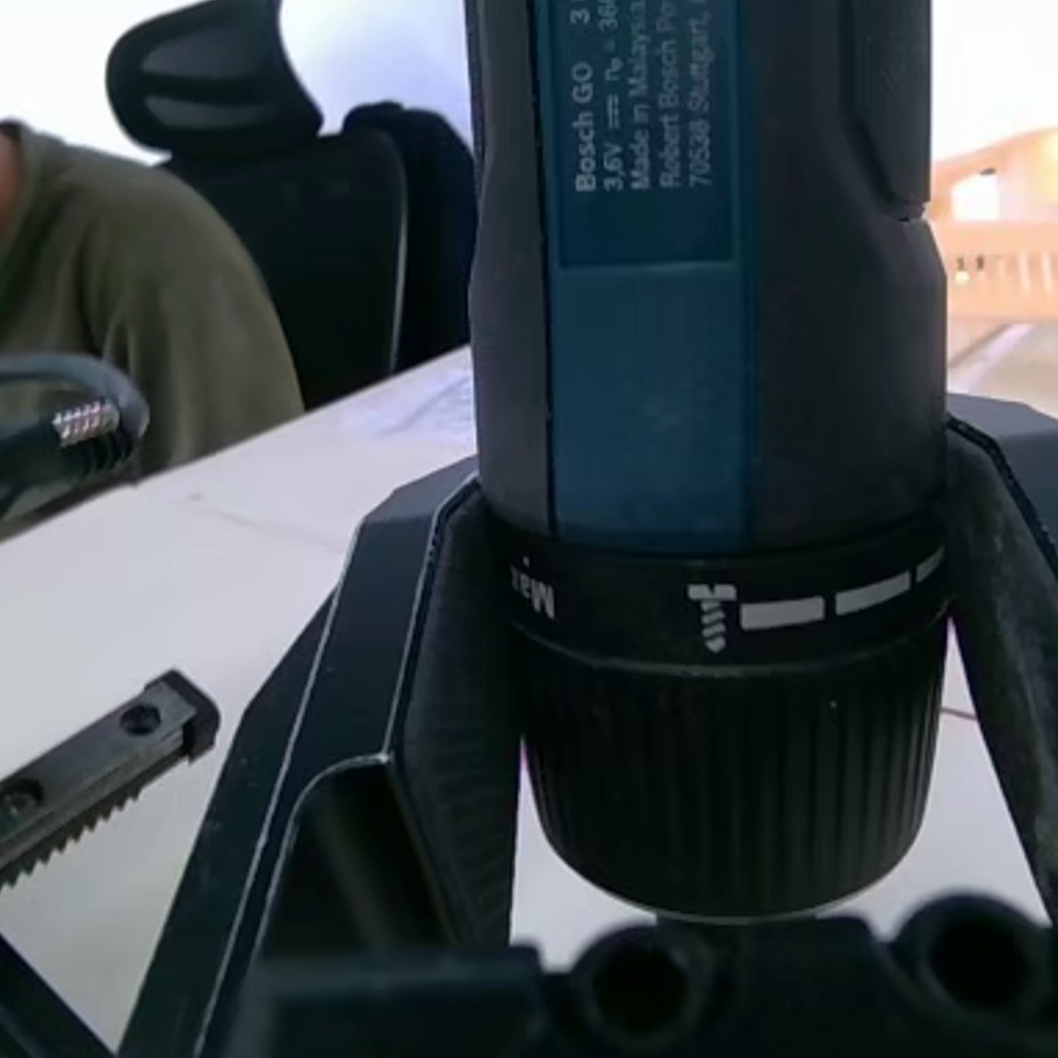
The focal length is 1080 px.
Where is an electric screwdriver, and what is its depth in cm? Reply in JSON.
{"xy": [710, 314], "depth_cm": 7.2}
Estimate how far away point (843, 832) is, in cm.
8.6
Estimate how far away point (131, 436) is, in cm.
13.1
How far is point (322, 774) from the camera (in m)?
0.061
